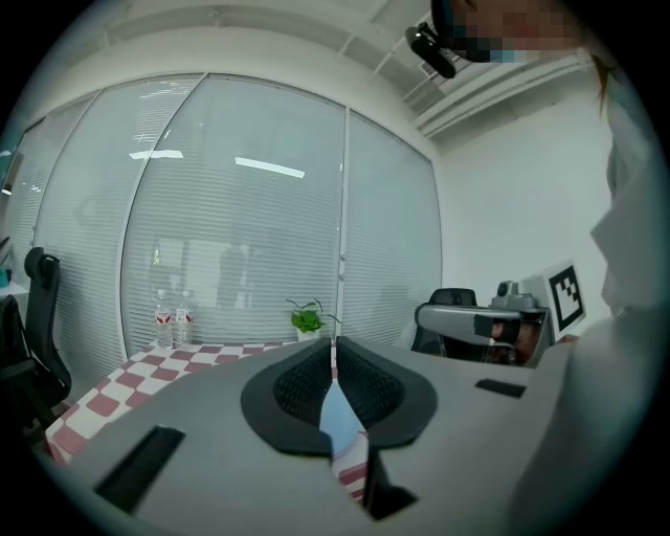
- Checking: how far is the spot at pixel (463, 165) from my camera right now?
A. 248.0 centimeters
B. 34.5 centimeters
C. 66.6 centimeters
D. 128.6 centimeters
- D.
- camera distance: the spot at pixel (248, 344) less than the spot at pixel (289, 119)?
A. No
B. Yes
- B.
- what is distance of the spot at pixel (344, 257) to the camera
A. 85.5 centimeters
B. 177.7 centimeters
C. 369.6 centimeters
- A.
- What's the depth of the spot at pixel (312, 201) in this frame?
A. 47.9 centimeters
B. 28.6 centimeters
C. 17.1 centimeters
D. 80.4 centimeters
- D.
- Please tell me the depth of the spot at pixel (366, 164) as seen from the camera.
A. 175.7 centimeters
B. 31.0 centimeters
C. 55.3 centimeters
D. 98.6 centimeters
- D.
